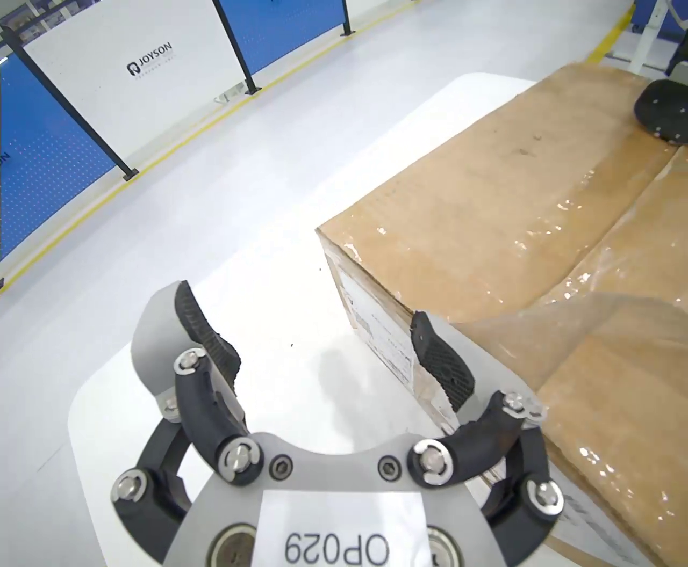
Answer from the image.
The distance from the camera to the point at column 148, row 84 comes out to 6.2ft.
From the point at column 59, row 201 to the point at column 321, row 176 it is 7.0ft.
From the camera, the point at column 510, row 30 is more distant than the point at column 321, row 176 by 1.8ft.
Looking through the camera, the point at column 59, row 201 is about 6.2ft away.
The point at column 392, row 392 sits 0.8ft from the camera.
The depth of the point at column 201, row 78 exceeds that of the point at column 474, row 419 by 6.7ft.
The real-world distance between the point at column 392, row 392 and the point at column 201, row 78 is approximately 9.6ft.
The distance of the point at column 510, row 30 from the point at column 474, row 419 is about 11.5ft.
